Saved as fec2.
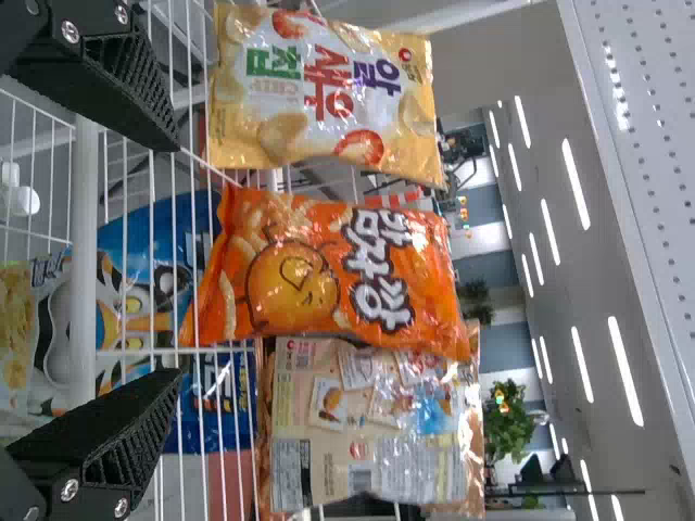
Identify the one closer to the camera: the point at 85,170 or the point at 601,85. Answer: The point at 85,170 is closer.
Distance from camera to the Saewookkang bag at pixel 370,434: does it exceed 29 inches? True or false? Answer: False.
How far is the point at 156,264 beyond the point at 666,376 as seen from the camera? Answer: Around 3.6 inches, I think.
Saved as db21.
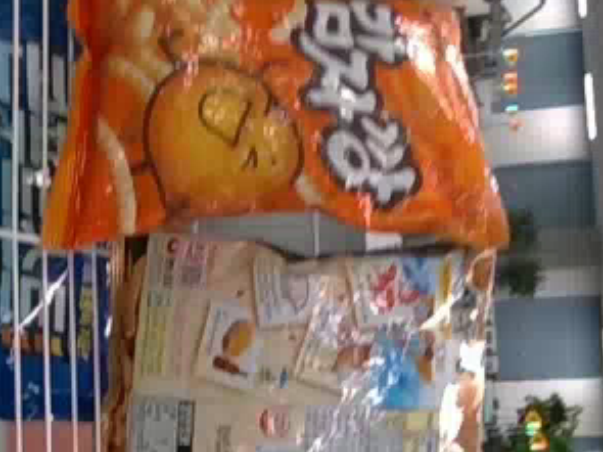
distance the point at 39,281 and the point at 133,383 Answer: Roughly 3.7 inches in a straight line.
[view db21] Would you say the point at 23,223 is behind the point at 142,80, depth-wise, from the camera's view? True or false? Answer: True.
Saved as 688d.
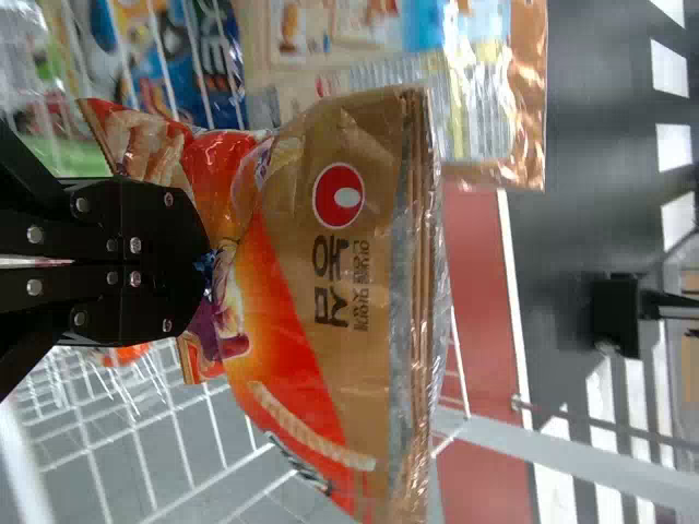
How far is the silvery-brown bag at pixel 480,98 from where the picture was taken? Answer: 8.9 inches, roughly.
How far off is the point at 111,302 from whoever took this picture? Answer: Depth: 4.8 inches.
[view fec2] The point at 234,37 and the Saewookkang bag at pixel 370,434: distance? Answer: Straight line: 14.9 inches.
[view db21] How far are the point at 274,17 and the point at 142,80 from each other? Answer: The distance is about 3.1 inches.
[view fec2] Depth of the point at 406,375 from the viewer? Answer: It's about 14.2 inches away.
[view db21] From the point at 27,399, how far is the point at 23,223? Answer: I'd say 3.9 inches.
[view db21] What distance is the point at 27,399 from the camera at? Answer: It's about 17.5 inches away.
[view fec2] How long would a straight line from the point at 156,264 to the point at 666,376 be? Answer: They're about 18.1 inches apart.
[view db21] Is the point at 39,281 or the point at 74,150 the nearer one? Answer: The nearer one is the point at 74,150.
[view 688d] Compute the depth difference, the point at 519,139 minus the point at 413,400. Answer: It's 4.7 inches deeper.
